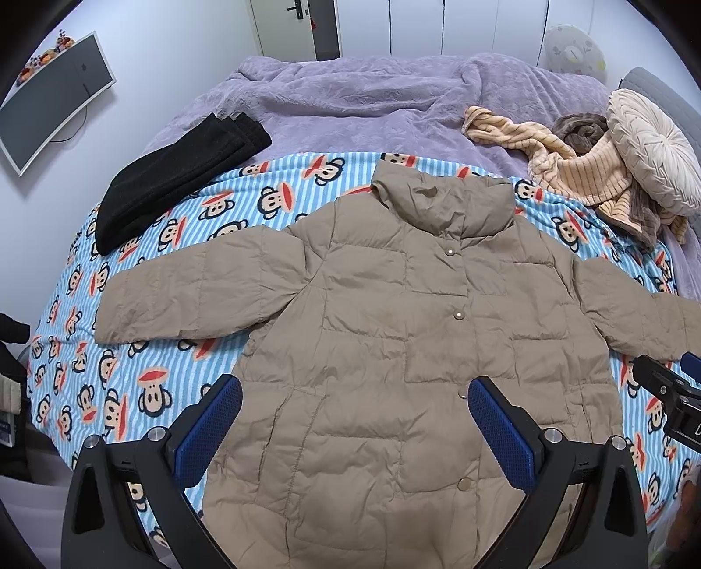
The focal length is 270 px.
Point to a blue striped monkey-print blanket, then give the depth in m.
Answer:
(144, 372), 0.316 m

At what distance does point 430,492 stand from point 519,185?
1.814 ft

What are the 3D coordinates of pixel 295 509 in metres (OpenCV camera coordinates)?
(-0.060, 0.219, 0.215)

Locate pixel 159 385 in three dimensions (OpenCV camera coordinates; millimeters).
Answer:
(-283, 127, 307)

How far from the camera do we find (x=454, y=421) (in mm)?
245

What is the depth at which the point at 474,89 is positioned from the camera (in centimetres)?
51.4

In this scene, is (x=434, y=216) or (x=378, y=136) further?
(x=378, y=136)

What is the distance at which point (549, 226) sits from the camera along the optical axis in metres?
0.401

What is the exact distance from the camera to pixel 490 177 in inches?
15.56

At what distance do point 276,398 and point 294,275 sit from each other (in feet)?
0.515

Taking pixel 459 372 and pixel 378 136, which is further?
pixel 378 136

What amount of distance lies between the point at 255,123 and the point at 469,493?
0.782m

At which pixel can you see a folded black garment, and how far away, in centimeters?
(175, 175), 45.7 centimeters

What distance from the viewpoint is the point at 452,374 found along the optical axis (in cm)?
28.1

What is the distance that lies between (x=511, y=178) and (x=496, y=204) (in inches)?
7.17

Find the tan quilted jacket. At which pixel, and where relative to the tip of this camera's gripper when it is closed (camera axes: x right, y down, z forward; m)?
(394, 350), offset (0.048, 0.025, 0.175)

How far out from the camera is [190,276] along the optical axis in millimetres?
358

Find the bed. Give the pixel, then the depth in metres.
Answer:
[333,101], 0.570 metres

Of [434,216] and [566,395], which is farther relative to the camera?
[434,216]

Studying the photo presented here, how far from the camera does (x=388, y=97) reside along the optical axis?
0.570 m

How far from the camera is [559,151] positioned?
16.97 inches
